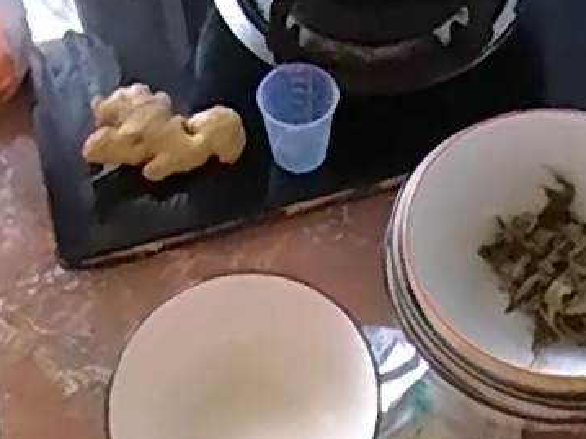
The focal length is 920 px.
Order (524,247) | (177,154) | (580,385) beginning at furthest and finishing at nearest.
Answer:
(177,154) > (524,247) > (580,385)

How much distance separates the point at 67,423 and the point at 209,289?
113 mm

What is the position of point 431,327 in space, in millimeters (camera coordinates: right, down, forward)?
(60, 47, 400)

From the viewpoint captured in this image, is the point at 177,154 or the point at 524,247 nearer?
the point at 524,247

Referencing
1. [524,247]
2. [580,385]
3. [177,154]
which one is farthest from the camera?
[177,154]

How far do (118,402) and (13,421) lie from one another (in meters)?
0.082

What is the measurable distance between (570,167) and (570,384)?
0.115 m

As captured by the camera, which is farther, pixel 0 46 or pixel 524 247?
pixel 0 46

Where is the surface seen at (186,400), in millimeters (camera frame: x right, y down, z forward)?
(-54, 92, 467)

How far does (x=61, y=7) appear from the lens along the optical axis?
2.535 meters

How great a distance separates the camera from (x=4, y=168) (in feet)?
1.869

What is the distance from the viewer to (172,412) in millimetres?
464

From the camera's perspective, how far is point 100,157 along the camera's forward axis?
1.715ft

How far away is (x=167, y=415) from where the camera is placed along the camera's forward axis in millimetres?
463

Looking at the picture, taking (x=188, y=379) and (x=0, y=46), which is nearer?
(x=188, y=379)

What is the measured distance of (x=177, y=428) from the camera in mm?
467

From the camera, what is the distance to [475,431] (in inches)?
18.65

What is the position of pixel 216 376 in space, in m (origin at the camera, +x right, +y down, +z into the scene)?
(-0.039, 0.080, 0.471)

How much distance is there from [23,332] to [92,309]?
39 mm

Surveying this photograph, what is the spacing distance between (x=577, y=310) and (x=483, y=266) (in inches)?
2.36

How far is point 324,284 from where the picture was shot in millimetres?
524

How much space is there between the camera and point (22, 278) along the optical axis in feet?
1.735

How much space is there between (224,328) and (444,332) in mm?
122
